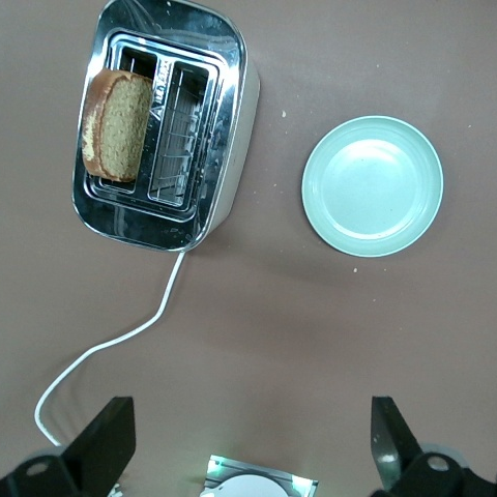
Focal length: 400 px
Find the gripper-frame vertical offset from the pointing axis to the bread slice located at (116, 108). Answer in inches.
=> Up by 7.0 in.
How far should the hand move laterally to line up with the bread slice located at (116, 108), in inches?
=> Left by 5.6 in.
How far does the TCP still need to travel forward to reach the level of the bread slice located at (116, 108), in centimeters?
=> 22.0 cm.
